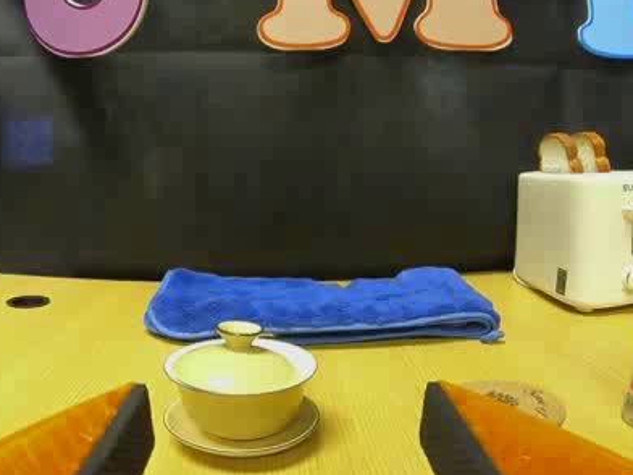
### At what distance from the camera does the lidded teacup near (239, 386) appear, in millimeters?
Roughly 250 mm

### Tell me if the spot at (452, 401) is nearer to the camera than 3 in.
No

